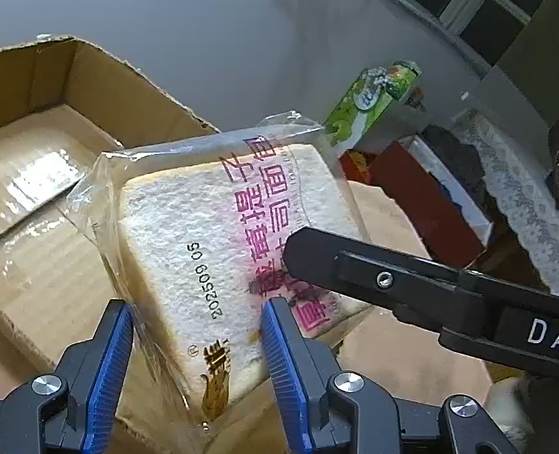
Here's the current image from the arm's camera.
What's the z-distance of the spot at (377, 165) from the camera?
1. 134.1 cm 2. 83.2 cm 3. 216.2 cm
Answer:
2
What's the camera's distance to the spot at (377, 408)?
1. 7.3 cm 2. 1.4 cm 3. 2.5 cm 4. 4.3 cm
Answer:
1
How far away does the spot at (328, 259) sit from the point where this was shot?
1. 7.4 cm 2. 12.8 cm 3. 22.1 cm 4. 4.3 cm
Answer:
2
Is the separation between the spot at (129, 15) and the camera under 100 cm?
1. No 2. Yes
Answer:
2
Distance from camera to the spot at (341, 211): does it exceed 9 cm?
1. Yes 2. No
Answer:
1
